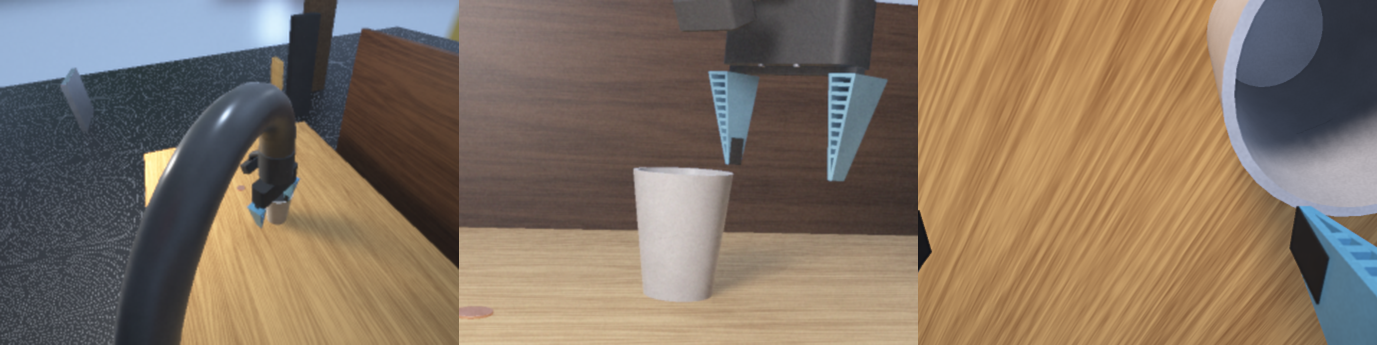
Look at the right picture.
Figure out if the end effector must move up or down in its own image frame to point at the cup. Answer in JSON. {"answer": "up"}
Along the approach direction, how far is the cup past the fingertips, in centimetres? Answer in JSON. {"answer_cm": 7.1}
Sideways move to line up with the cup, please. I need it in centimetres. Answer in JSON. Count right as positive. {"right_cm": 8.8}
